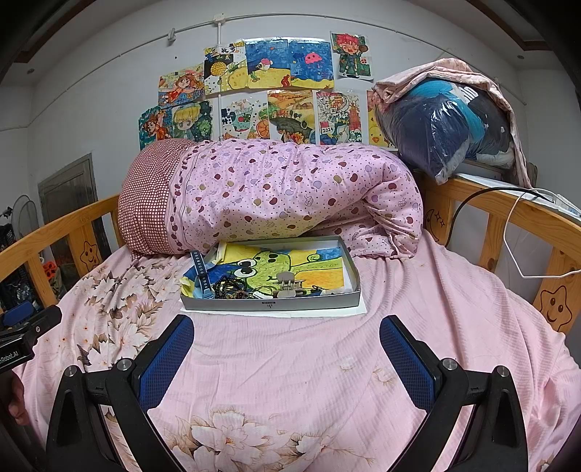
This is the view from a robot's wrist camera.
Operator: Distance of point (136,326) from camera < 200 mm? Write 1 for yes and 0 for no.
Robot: 0
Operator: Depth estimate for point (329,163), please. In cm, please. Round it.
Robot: about 51 cm
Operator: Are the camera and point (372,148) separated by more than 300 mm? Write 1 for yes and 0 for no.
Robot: 1
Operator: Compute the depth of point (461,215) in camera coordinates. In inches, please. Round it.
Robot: about 17 in
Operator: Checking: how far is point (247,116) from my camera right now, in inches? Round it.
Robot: about 42 in
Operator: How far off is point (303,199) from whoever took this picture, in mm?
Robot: about 502 mm
